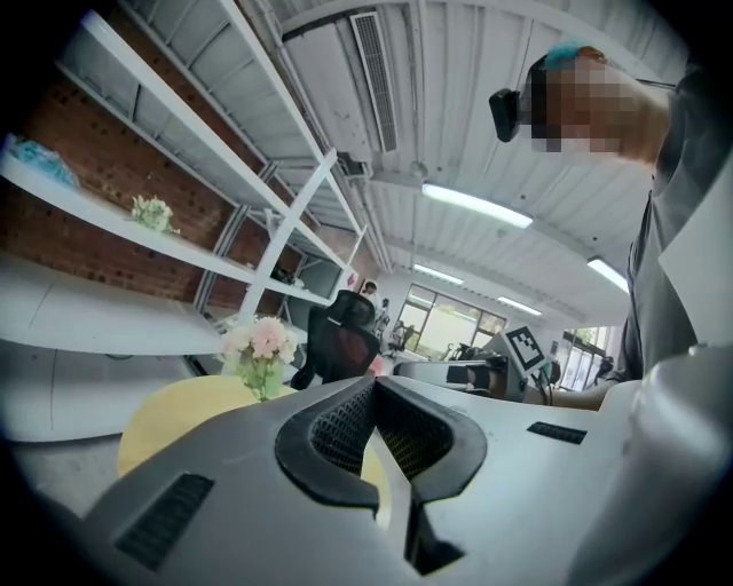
Range to the spot at pixel 273,307?
about 1.8 metres
Range to the spot at pixel 487,244?
about 2.6 metres
Range to the spot at pixel 485,319?
about 4.7 metres
Range to the spot at pixel 302,340?
about 1.5 metres
